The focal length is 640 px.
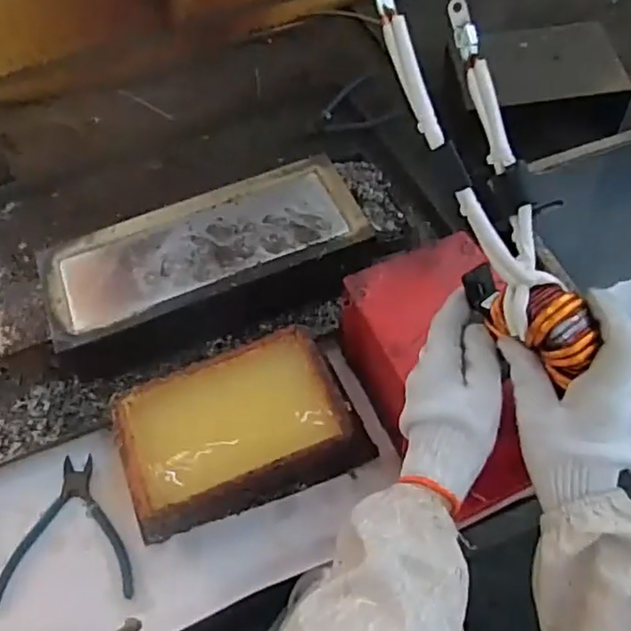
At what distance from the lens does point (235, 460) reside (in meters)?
0.559

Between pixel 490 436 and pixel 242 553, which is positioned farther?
pixel 242 553

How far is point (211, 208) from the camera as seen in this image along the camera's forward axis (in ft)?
2.327

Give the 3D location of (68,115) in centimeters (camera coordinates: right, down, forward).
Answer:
(-37.0, -29.9, 95.3)

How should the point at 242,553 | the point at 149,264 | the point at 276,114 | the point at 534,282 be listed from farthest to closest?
the point at 276,114 > the point at 149,264 > the point at 242,553 > the point at 534,282

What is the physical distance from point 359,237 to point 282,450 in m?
0.240

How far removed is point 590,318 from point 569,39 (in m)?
0.548

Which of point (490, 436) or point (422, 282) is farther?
point (422, 282)

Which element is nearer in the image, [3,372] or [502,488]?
[502,488]

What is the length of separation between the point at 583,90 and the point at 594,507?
1.973ft

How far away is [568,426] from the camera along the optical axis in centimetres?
42.4

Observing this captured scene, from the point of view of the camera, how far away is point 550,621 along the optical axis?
418 mm

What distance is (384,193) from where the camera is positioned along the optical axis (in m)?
0.711

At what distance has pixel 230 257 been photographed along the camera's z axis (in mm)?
667

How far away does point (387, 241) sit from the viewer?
676 millimetres

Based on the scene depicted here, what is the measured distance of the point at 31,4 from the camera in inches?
36.28

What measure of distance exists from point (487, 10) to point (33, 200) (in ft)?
2.613

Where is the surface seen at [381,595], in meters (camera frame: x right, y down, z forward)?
(0.038, 0.160, 0.364)

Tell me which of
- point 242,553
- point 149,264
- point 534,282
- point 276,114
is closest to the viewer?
point 534,282

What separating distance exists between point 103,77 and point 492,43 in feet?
1.911

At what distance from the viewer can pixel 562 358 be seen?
428 mm

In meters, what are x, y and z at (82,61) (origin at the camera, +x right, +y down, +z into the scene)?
(-0.367, -0.401, 1.003)

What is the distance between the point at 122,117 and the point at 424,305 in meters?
0.602
